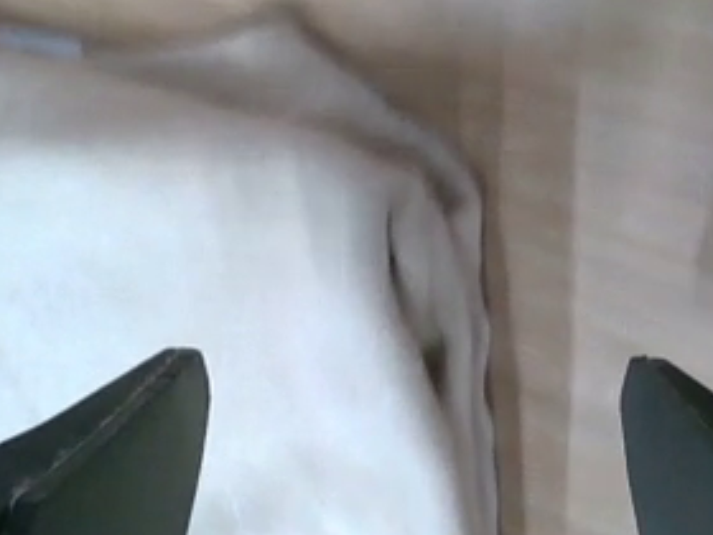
What depth does the camera see the shirt at 95,304 at?
22.9 cm, roughly.
How far from the surface at 500,34 is the shirt at 95,304?
The distance is about 11.9 cm.
How far back from the lens is the surface at 645,388?
13.4 cm or so.
The surface at 227,187 is how far from the camera?
18.1 cm, roughly.
In this image, is the surface at 225,523 over 11 cm away from the camera? (Y/N)
Y
What's the distance to the surface at 500,34 from the camera position?
It's roughly 15.4 cm from the lens.
For the surface at 551,212 and the surface at 113,520, how much farther from the camera is the first?
5.8 cm more distance.
